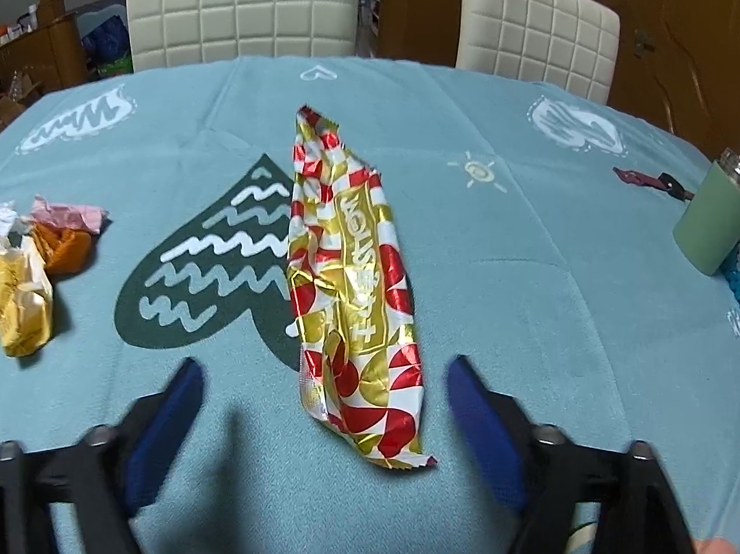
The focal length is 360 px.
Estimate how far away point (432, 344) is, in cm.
15.5
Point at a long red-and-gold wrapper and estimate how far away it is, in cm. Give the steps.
Position in the image: (356, 295)
Edge pixels: (290, 297), (408, 280)
Apparent span = √((408 − 290)² + (297 − 280)²) = 119 px
Actual span ≈ 5.1 cm
Distance from the camera = focal length × actual span / apparent span = 360 × 5.1 / 119 = 15.4 cm
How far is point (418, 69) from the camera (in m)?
0.408
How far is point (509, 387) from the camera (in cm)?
13.9
